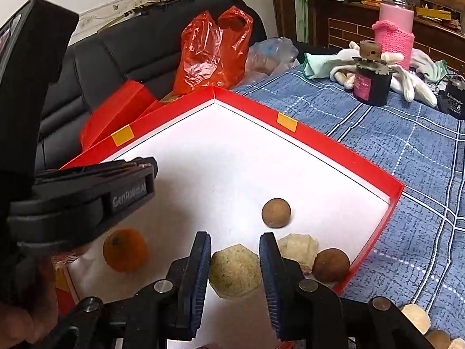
Measure the width of the brown round fruit located at (276, 212) from the image. Measure in cm.
Answer:
2.2 cm
What's the length of the vector from the orange fruit located at (125, 251) to the brown round fruit located at (276, 212)? Measure in cm.
Answer:
11.2 cm
Compare the depth of the orange fruit located at (125, 251) and the round pale chunk located at (234, 270); which is closer to the camera?
Answer:
the round pale chunk
